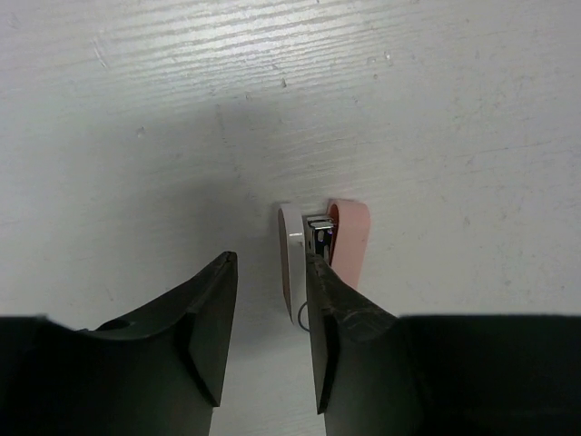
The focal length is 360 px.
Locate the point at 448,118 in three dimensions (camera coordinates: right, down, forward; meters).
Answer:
(0.082, -0.052, 0.178)

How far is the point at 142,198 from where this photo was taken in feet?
0.558

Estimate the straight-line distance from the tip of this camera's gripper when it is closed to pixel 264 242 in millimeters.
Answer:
38

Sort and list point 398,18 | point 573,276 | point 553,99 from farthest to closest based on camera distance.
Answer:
point 573,276, point 553,99, point 398,18

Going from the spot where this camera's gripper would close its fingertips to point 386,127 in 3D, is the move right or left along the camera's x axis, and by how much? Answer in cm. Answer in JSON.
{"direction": "right", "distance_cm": 5.6}

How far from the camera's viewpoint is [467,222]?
0.655 feet

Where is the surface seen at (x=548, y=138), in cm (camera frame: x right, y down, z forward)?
(14.2, -4.4, 18.9)

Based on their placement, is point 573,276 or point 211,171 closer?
point 211,171

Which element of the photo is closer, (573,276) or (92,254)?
(92,254)

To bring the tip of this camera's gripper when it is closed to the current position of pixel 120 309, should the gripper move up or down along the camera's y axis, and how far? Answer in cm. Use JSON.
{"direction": "down", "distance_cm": 3.0}

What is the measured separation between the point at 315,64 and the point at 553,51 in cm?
11.9

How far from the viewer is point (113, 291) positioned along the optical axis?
184 mm

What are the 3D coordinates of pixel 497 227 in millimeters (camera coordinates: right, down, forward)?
(123, 3, 203)

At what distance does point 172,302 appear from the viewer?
0.090 metres

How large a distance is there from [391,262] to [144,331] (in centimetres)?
15.9

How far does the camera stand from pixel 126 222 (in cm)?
17.3

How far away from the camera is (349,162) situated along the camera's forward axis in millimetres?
178

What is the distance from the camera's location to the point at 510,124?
183 mm

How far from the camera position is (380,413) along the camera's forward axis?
0.048 metres

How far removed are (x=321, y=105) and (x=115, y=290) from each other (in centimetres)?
14.0

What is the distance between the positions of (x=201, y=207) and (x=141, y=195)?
0.095 ft

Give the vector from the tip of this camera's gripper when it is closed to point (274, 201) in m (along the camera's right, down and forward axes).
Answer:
(0.001, -0.027, 0.030)

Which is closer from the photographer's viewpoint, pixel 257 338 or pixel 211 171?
pixel 211 171

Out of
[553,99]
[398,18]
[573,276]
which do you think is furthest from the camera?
[573,276]

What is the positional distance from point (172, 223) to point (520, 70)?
189mm

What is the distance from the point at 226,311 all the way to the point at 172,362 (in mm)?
57

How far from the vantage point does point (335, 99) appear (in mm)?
167
